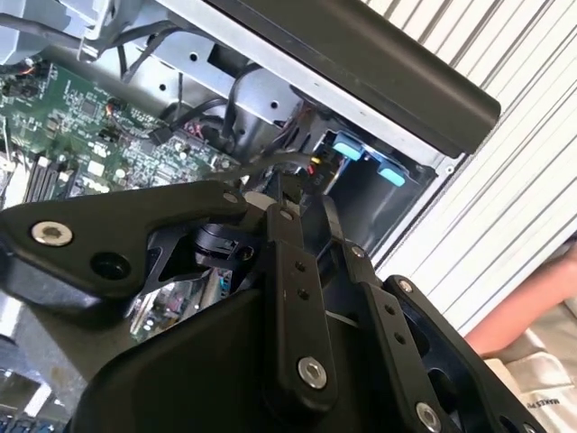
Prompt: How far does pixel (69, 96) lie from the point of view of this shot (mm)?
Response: Pixel (69, 96) sits about 314 mm away.

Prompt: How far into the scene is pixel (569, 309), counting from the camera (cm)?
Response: 68.9 cm, roughly.

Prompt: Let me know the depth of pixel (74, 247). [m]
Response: Depth: 0.066 m.

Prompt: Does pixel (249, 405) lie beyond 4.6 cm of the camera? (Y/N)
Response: Y.

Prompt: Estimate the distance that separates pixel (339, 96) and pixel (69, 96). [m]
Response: They're about 0.262 m apart.

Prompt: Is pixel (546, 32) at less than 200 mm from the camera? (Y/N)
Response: N.

